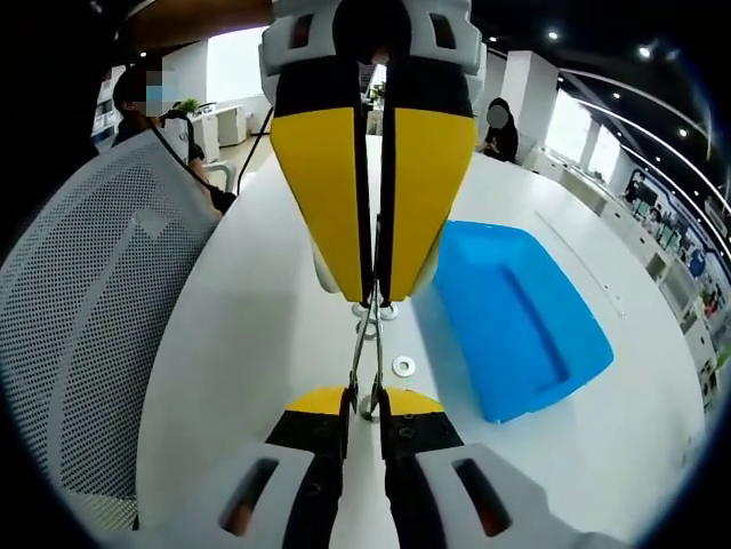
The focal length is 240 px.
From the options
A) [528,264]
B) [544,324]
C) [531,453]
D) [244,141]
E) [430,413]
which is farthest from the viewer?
[244,141]

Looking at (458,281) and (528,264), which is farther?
(528,264)

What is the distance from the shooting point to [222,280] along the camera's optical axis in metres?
0.19

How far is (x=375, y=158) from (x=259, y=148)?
3514 mm

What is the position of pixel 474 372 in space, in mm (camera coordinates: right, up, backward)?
(75, -65, -149)

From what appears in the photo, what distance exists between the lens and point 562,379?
5.79 inches

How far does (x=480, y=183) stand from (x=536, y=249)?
33.0cm

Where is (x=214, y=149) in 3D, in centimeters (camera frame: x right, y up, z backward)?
(-221.8, 186.9, -259.3)

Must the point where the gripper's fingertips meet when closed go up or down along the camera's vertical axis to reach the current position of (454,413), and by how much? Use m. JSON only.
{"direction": "down", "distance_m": 0.026}

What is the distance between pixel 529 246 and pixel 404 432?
23.5 centimetres

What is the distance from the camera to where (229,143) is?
3.11 meters

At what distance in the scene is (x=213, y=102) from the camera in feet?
9.18

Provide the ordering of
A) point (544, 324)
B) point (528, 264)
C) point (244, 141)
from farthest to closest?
point (244, 141)
point (528, 264)
point (544, 324)

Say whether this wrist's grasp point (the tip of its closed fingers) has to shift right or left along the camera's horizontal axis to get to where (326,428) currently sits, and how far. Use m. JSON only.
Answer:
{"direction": "left", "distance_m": 0.018}

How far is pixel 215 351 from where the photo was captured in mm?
143

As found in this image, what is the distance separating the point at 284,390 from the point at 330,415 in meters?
0.07

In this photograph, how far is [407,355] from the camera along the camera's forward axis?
0.539ft

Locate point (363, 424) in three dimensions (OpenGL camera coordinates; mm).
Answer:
(-3, -86, -125)

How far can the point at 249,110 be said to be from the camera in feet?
10.34

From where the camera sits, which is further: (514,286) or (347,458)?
(514,286)

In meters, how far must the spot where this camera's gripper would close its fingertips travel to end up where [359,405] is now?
0.02

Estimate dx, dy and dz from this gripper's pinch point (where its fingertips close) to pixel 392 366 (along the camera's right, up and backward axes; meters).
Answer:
(0.012, 0.003, -0.030)

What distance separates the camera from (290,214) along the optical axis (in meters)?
0.28

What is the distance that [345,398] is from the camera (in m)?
0.09

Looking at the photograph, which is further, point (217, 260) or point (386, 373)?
point (217, 260)

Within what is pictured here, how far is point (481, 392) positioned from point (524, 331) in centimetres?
8.7

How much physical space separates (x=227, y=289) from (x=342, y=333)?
108mm
